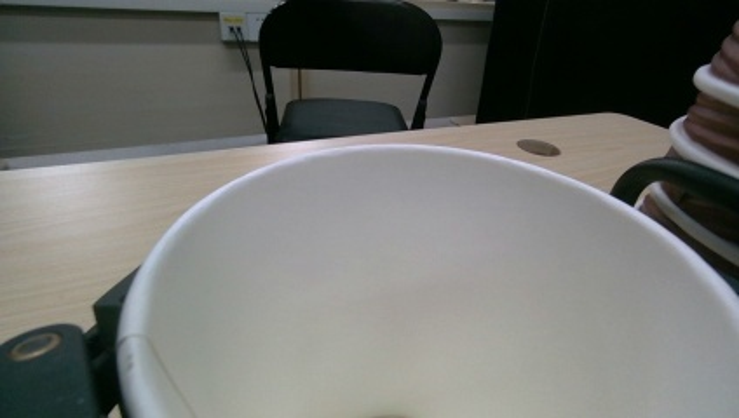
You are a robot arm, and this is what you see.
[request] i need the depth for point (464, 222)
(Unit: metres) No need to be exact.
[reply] 0.10 metres
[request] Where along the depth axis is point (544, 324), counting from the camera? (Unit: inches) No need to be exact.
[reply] 4 inches
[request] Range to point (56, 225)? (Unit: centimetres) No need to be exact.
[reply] 25 centimetres
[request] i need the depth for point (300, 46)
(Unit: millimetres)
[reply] 895 millimetres
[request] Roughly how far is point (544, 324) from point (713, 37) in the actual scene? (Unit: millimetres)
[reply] 1245 millimetres
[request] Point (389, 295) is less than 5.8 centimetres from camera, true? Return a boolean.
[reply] false
